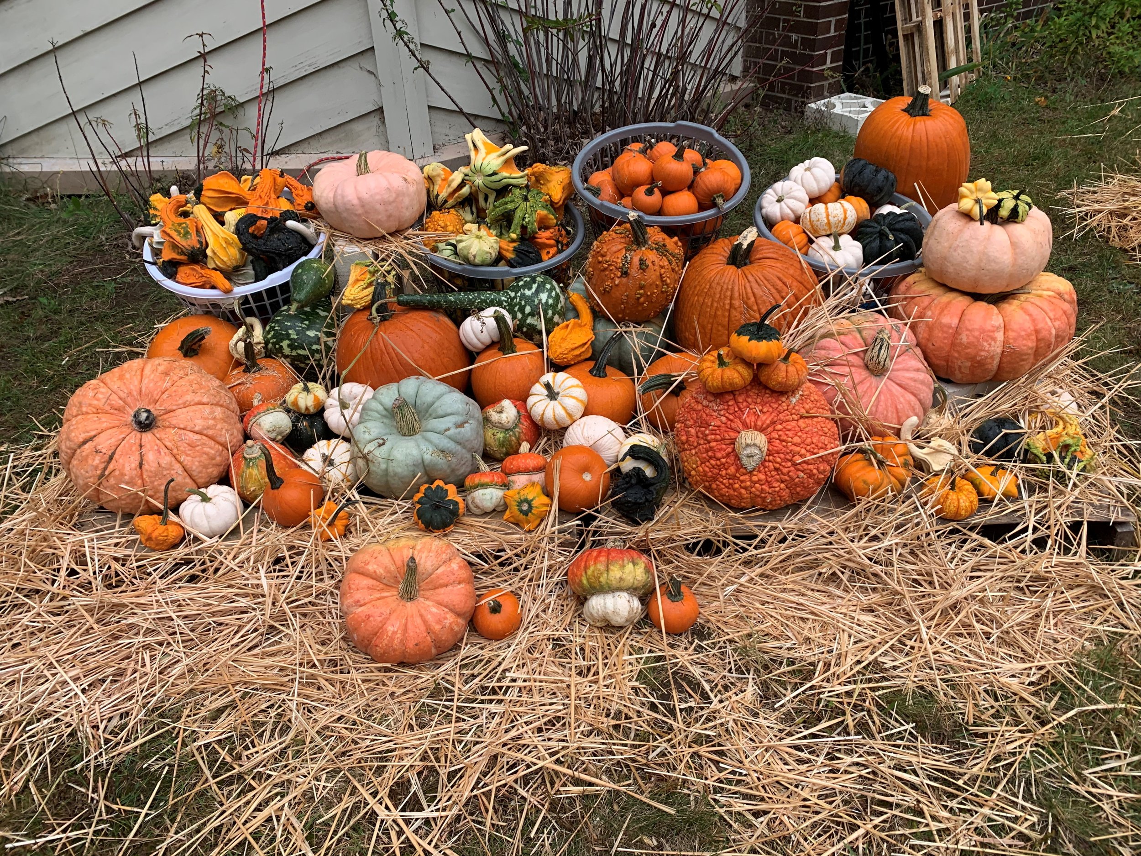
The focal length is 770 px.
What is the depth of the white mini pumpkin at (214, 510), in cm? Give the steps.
Edges: (179, 510), (241, 510)
Actual span ~ 26.5 cm
Span in pixels = 241 - 179 = 62 px
Distance = focal length * actual span / span in pixels = 770 * 26.5 / 62 = 329.1 cm
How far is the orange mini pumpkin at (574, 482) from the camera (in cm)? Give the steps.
Edges: (577, 445), (577, 512)
Actual span ~ 28.2 cm
Span in pixels = 512 - 445 = 67 px
Distance = focal length * actual span / span in pixels = 770 * 28.2 / 67 = 324.1 cm
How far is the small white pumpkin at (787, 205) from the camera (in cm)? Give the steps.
Edges: (760, 202), (808, 202)
Actual span ~ 26.3 cm
Span in pixels = 808 - 760 = 48 px
Distance = focal length * actual span / span in pixels = 770 * 26.3 / 48 = 421.9 cm
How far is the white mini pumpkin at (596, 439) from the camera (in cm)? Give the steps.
Edges: (567, 428), (619, 451)
Actual span ~ 25.3 cm
Span in pixels = sqrt((619 - 567)**2 + (451 - 428)**2) = 57 px
Distance = focal length * actual span / span in pixels = 770 * 25.3 / 57 = 341.8 cm
